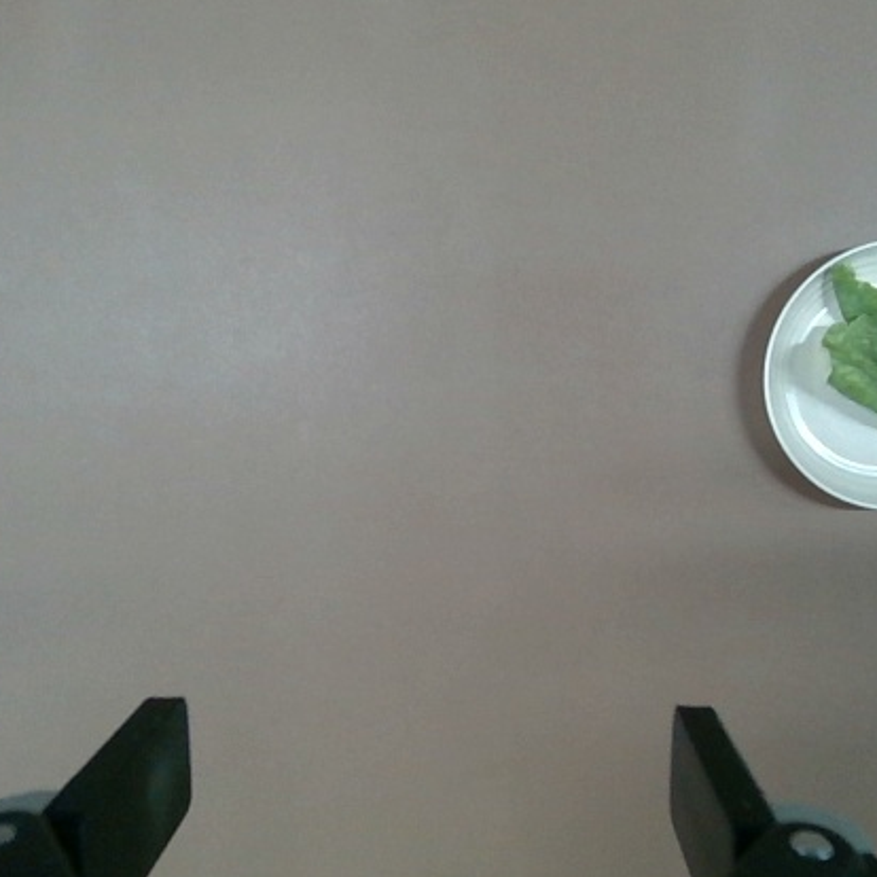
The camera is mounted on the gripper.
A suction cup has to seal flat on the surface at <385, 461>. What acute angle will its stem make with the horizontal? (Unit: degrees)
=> 90
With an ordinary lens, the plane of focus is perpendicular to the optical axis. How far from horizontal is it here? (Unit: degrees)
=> 6
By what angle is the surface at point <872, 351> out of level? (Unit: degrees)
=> 9
